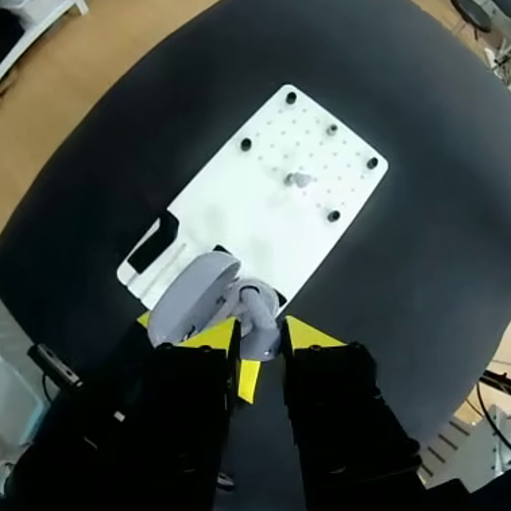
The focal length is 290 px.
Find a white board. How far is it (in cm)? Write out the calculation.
Pixel: (242, 205)
Opposite edges: (196, 175), (314, 271)
Apparent size = sqrt((314 - 196)^2 + (271 - 175)^2) = 152 px
Real size ≈ 16.1 cm
Distance from the camera = focal length * real size / apparent size = 290 * 16.1 / 152 = 30.7 cm
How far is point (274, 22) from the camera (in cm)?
34.4
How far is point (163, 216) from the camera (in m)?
0.258
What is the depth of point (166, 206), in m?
0.293
